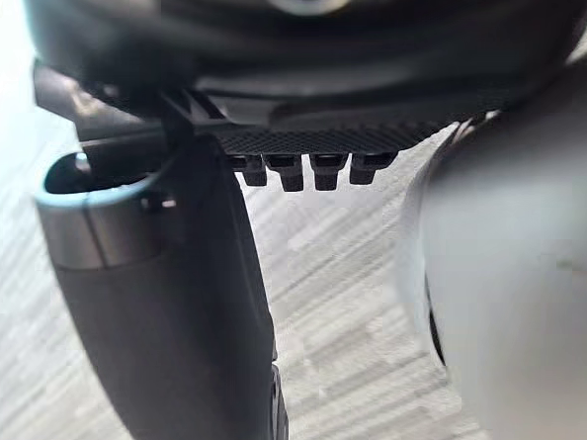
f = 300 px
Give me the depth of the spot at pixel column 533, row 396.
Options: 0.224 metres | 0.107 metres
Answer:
0.107 metres
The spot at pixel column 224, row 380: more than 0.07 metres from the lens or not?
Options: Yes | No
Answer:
No
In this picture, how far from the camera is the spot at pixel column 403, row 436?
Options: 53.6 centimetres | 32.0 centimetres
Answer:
53.6 centimetres
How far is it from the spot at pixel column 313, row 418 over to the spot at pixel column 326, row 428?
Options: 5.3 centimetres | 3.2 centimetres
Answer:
3.2 centimetres
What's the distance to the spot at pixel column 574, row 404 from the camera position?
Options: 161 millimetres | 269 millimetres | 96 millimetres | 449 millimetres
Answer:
96 millimetres
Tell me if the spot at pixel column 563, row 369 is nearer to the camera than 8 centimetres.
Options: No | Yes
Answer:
No
